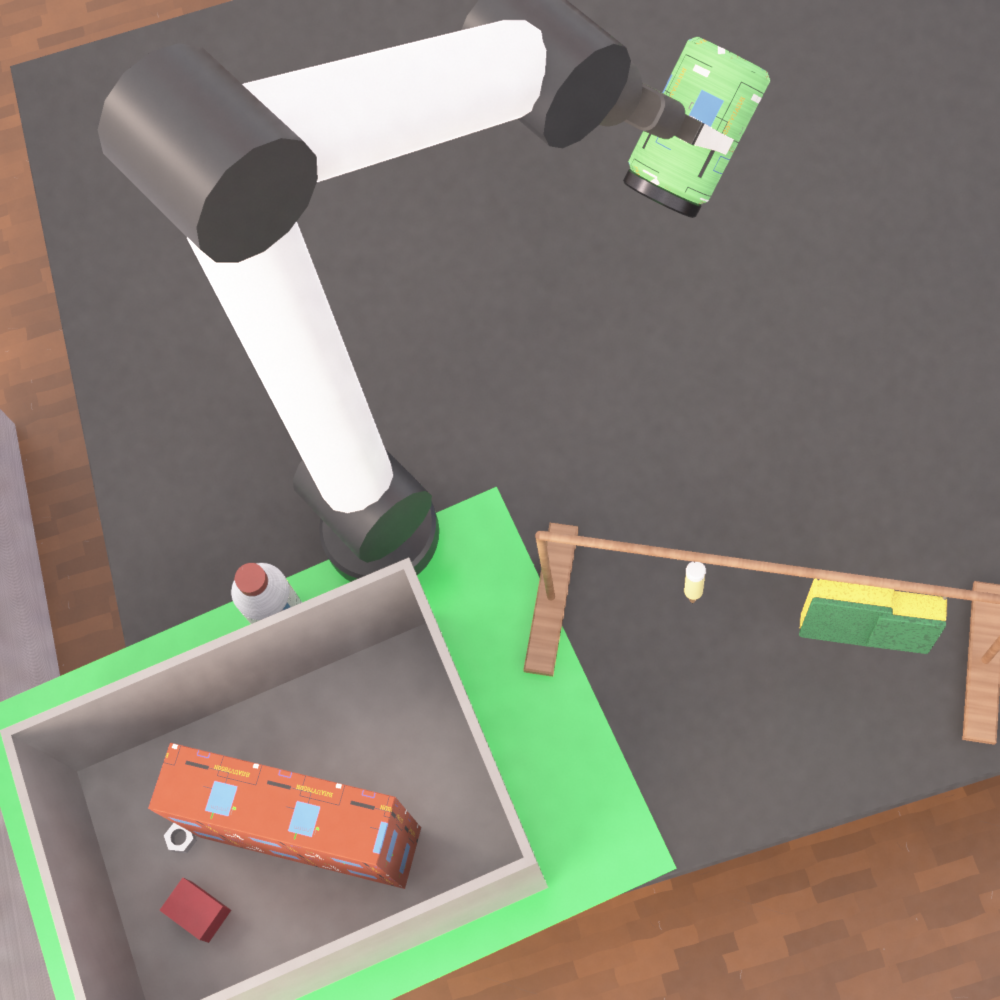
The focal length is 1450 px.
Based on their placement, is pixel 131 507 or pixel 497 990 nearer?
pixel 131 507

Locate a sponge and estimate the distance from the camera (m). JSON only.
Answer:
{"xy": [843, 611], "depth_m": 1.291}

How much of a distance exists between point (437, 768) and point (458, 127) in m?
0.662

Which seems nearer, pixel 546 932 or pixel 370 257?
pixel 370 257

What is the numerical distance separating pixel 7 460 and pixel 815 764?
161.0 centimetres

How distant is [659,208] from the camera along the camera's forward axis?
1653 mm

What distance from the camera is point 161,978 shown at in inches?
54.40

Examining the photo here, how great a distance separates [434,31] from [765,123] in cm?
42.1

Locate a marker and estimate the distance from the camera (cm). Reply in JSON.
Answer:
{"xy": [694, 581], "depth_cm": 130.8}

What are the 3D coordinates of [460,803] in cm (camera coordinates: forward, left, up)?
(141.8, 3.9, -29.6)

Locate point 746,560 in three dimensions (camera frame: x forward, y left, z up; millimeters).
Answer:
(1284, -218, -53)

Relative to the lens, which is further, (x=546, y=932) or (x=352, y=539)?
(x=546, y=932)

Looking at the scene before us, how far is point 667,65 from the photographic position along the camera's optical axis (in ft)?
5.660

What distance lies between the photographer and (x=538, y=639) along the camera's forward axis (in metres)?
1.464

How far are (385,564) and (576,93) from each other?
0.561 meters

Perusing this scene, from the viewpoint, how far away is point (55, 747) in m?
1.381

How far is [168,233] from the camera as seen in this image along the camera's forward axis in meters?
1.699

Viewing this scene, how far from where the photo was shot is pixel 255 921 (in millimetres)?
1394

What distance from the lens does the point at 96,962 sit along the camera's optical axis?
50.49 inches
